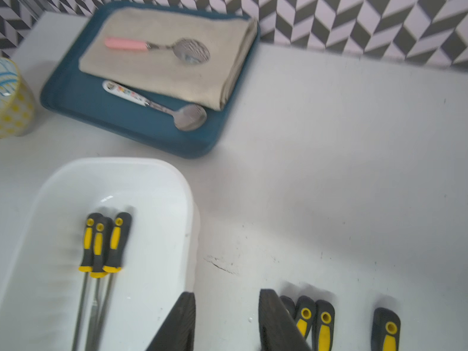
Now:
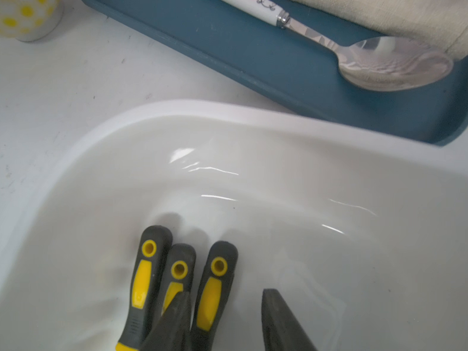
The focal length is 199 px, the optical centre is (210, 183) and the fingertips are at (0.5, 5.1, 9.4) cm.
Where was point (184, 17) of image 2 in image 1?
[102, 108]
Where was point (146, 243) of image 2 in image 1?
[88, 220]
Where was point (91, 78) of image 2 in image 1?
[55, 150]
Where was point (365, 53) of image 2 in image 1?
[182, 114]
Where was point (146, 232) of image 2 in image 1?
[88, 216]
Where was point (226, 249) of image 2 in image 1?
[123, 215]
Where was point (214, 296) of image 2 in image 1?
[116, 235]
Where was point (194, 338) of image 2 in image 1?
[109, 253]
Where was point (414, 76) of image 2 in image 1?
[198, 122]
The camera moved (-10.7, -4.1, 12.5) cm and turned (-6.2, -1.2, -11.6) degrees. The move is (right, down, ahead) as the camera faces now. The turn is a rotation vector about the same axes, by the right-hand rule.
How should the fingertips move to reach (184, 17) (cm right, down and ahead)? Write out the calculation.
Match in image 1: (102, 108)
Lens distortion: small
With the camera's turn undone = (102, 108) rotated by (6.2, 1.2, 11.6) degrees = (122, 62)
Parallax in x = 122 - 184 = -62 px
Pixels from centre = 122 - 210 = -88 px
Depth = (focal length * move right - pixels from centre * move ahead) / parallax = (199 * (-10.7) - (-88) * 12.5) / (-62) = (-2129.3 - (-1100)) / (-62) = -1029.3 / (-62) = 16.6 cm
Right of the camera ≈ -2.2 cm
Down from the camera ≈ -13.0 cm
Offset = (right, down, depth) - fingertips = (-2.2, -13.0, 16.6) - (0.5, 5.1, 9.4) = (-2.7, -18.1, 7.2) cm
Is that point where the fingertips would close? no
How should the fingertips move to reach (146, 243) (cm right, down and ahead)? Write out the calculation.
Match in image 1: (88, 220)
Lens distortion: small
With the camera's turn undone = (88, 220) rotated by (6.2, 1.2, 11.6) degrees = (92, 174)
Parallax in y = 174 - 243 = -69 px
Pixels from centre = 174 - 183 = -9 px
Depth = (focal length * move down - pixels from centre * move ahead) / parallax = (199 * (-4.1) - (-9) * 12.5) / (-69) = (-815.9 - (-112.5)) / (-69) = -703.4 / (-69) = 10.2 cm
Right of the camera ≈ -3.3 cm
Down from the camera ≈ 2.9 cm
Offset = (right, down, depth) - fingertips = (-3.3, 2.9, 10.2) - (0.5, 5.1, 9.4) = (-3.8, -2.2, 0.8) cm
Is that point where the fingertips would close? no
